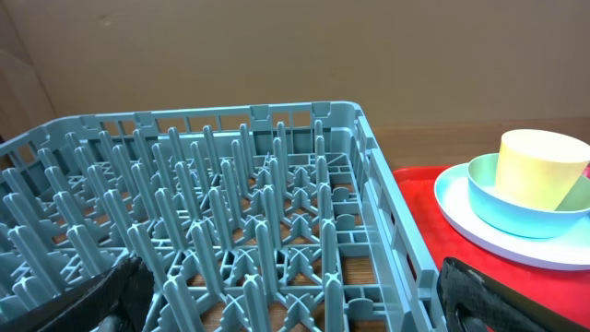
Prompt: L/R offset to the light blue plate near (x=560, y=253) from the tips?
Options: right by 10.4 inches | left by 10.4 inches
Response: right by 10.4 inches

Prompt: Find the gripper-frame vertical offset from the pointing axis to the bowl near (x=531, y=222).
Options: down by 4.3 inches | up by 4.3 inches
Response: down by 4.3 inches

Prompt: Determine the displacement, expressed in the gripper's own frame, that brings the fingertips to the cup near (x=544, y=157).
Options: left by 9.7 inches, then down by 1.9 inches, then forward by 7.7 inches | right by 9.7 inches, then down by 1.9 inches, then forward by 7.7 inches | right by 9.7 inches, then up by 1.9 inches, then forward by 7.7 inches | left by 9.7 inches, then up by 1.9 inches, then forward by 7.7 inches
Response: right by 9.7 inches, then down by 1.9 inches, then forward by 7.7 inches

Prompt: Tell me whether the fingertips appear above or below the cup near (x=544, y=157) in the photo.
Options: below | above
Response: below

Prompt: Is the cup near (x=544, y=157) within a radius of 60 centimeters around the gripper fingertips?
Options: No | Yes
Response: Yes

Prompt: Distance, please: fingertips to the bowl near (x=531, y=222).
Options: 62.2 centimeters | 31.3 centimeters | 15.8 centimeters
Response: 31.3 centimeters

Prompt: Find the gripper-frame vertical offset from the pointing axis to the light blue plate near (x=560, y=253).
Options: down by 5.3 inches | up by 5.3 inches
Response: down by 5.3 inches

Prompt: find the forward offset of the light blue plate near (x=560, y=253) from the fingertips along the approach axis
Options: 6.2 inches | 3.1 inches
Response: 6.2 inches

